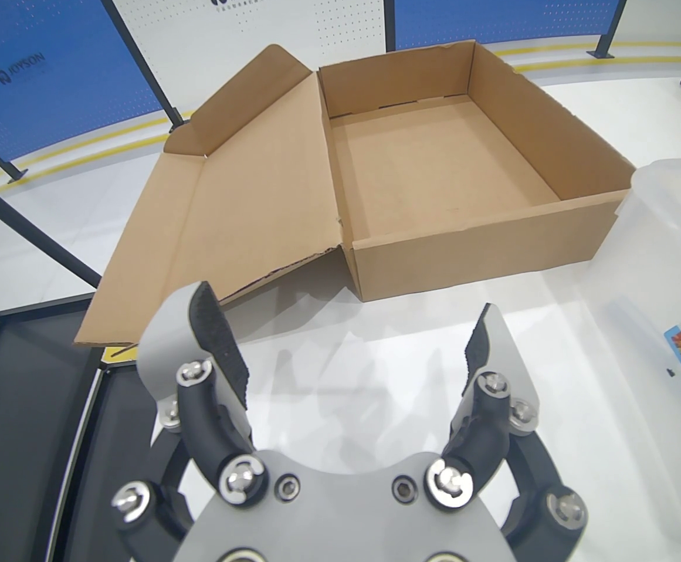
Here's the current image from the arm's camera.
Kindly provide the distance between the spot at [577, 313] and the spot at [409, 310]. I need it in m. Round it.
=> approximately 0.12 m
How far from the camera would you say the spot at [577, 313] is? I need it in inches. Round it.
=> approximately 8 in
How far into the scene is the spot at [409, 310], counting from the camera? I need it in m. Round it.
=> approximately 0.23 m
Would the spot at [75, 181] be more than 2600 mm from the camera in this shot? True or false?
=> false
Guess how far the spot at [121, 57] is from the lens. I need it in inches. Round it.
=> approximately 46 in
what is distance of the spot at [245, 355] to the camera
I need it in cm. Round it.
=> approximately 22 cm
